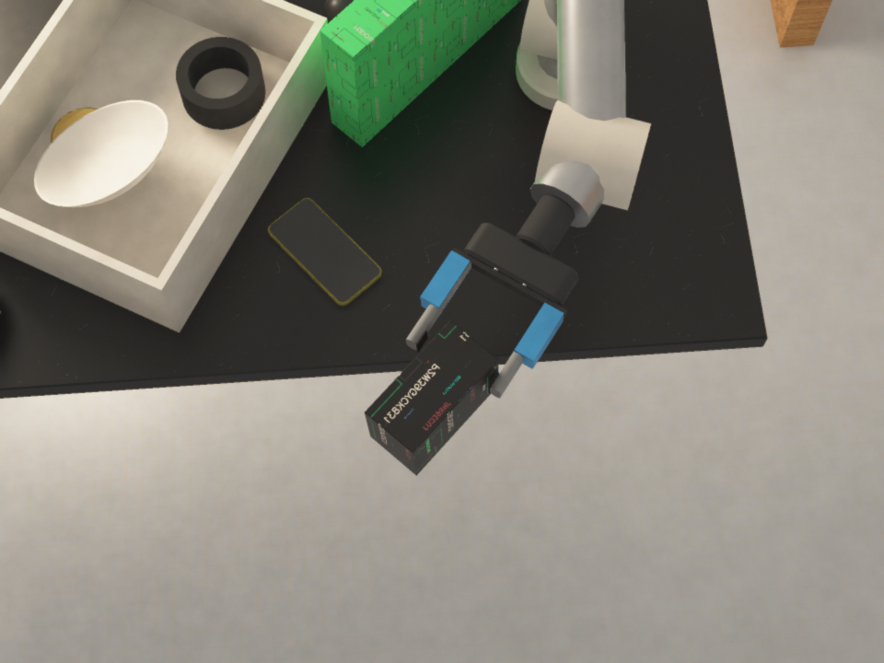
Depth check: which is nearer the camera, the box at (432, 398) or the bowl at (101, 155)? box
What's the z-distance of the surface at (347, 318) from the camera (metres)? 1.71
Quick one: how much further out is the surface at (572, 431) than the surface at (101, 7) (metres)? 0.72
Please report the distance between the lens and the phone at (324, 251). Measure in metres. 1.73
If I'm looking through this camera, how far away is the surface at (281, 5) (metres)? 1.74
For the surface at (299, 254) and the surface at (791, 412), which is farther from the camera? surface at (791, 412)
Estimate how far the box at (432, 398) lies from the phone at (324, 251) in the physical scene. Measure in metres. 0.40
